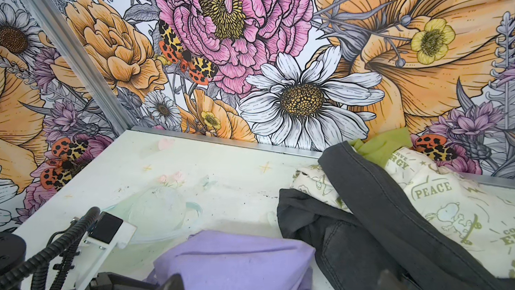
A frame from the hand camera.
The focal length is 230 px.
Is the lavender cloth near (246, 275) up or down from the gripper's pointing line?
down
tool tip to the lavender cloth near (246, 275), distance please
263 millimeters
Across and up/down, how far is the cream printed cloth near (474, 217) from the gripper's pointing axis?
right: 266 millimeters, then down: 126 millimeters
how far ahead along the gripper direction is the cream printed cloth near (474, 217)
180 millimeters
